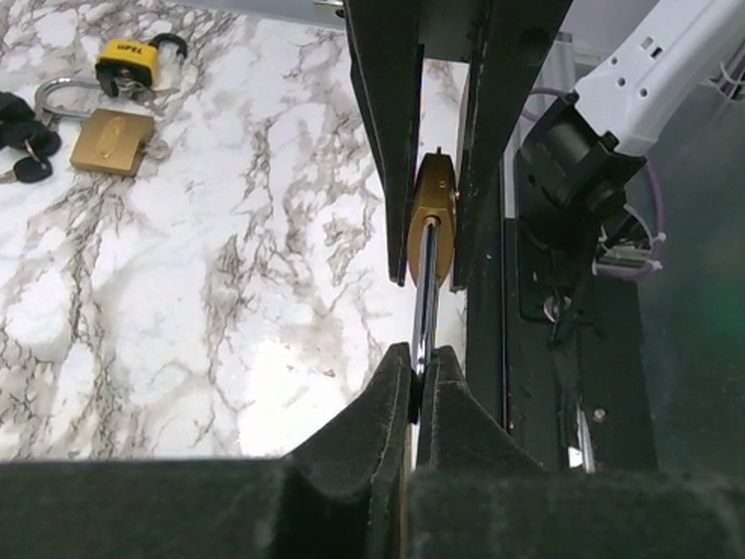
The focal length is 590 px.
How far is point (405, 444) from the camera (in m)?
0.088
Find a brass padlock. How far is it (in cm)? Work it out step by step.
Position in the image: (114, 138)
Endpoints: (78, 136), (144, 147)
Apparent size = √((144 - 78)² + (147 - 136)²) = 67 px
True size ≈ 5.6 cm
Depth = focal length · true size / apparent size = 590 · 5.6 / 67 = 49.3 cm
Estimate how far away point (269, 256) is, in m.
0.510
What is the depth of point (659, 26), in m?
0.397
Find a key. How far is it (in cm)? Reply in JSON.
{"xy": [29, 171], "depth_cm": 50.3}
